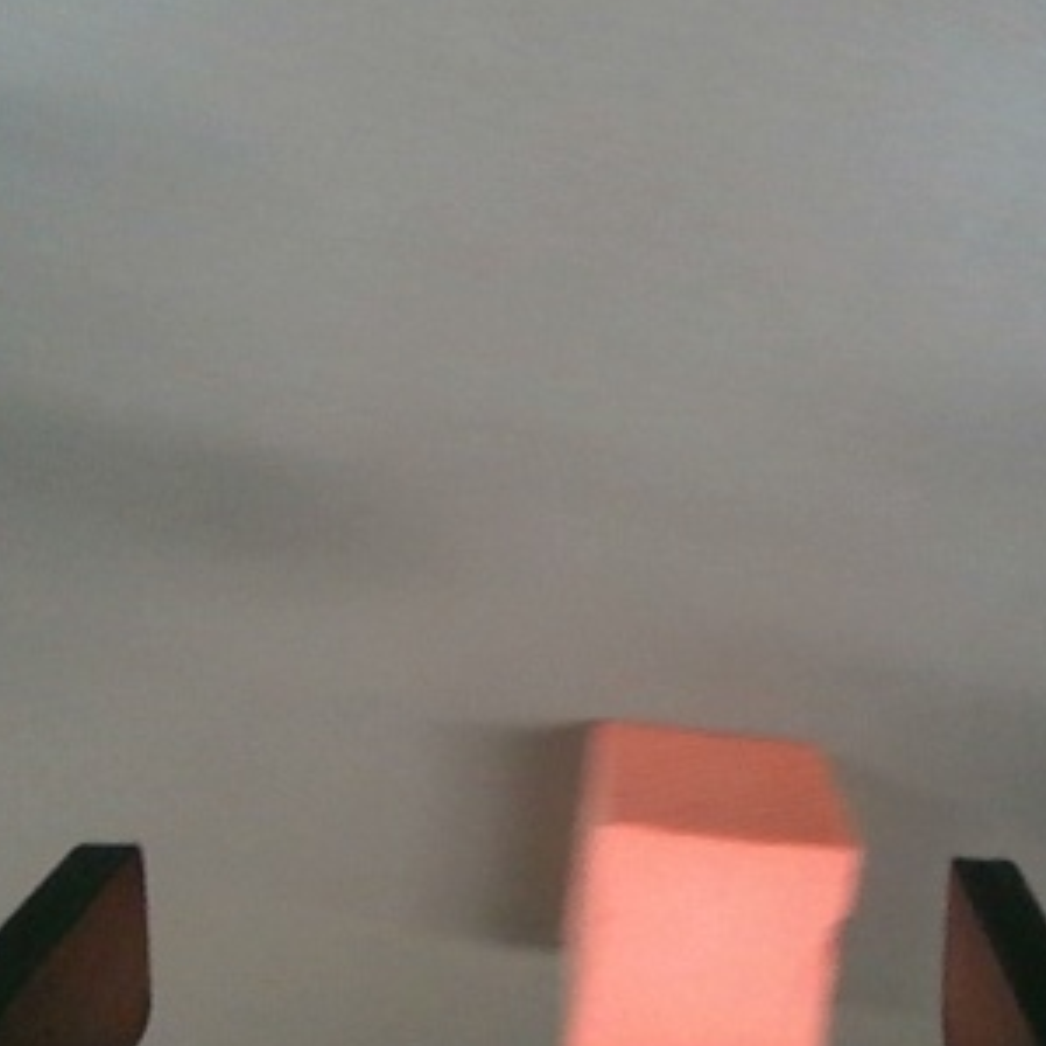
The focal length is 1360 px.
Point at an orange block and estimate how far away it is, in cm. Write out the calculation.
Pixel: (718, 851)
Edges: (573, 891), (840, 921)
Size in pixels = sqrt((840 - 573)**2 + (921 - 891)**2) = 269 px
Real size ~ 6.2 cm
Depth = focal length * real size / size in pixels = 1360 * 6.2 / 269 = 31.3 cm
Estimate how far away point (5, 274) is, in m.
0.334
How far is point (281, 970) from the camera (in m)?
0.370
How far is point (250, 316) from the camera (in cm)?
33.8
